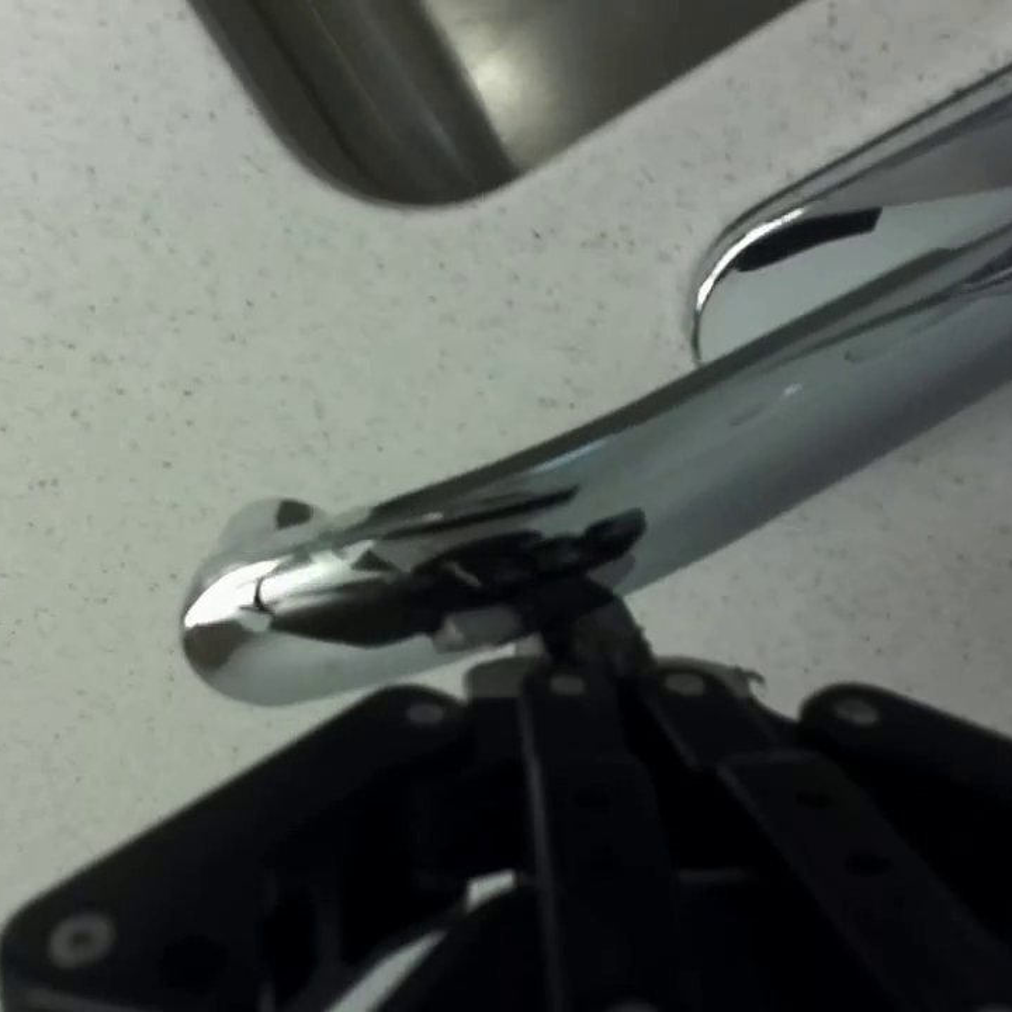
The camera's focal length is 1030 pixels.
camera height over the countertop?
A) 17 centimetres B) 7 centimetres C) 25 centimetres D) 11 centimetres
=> C
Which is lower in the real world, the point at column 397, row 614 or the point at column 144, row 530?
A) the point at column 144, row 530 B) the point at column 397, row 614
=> A
